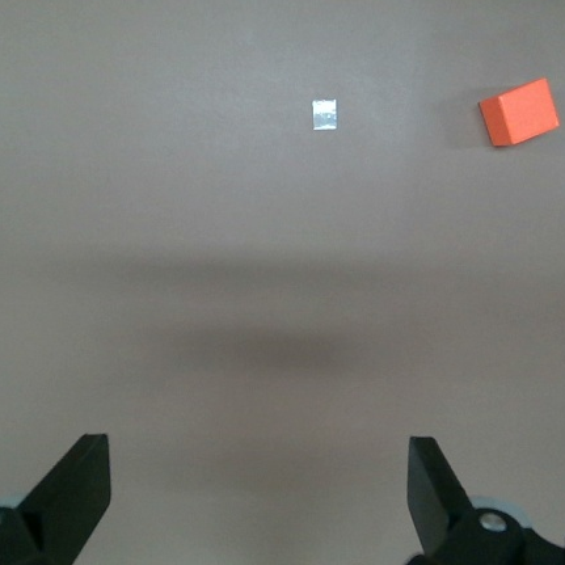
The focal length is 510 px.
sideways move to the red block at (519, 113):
Right 22.8 cm
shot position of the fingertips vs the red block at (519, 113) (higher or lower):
Lower
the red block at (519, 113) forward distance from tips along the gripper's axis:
33.8 cm
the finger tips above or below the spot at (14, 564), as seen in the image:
Above
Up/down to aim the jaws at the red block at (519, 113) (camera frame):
Up
